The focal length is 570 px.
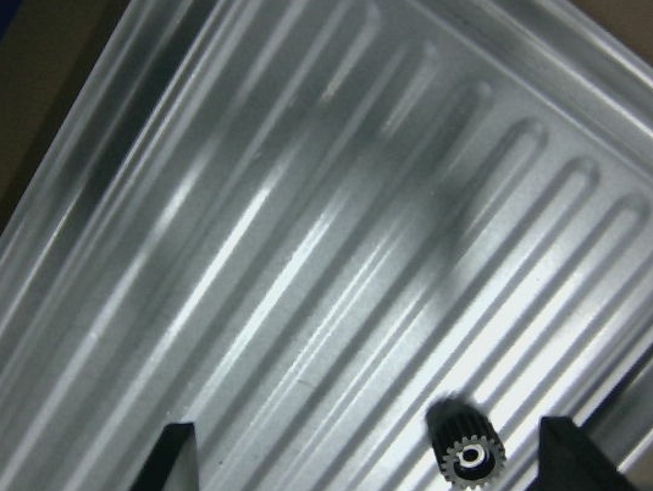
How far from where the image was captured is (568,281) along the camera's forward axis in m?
0.178

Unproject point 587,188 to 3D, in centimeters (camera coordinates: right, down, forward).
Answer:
(7.8, -1.7, 17.0)

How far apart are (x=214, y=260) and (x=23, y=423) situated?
3.38 inches

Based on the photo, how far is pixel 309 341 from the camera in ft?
0.596

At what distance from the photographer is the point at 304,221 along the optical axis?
17.0cm

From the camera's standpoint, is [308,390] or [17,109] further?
[308,390]

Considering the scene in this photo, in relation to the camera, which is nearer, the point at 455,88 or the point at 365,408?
the point at 455,88

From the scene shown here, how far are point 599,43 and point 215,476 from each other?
0.181 meters

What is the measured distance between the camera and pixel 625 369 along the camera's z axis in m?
0.188

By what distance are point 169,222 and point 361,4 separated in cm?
8.3

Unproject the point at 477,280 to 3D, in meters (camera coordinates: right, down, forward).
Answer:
(0.047, 0.011, 0.177)

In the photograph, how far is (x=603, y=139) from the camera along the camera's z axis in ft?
0.544

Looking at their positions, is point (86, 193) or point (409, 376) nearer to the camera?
point (86, 193)

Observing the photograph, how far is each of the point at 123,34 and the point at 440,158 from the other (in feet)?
0.313

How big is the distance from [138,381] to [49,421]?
3.4cm

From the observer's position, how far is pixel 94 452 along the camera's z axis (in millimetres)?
191

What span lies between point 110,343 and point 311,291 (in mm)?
66

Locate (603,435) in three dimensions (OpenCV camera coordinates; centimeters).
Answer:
(9.3, 6.4, 19.3)

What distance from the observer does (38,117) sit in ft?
0.524

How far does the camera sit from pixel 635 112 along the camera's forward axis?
16.4 cm

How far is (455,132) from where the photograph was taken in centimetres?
16.4
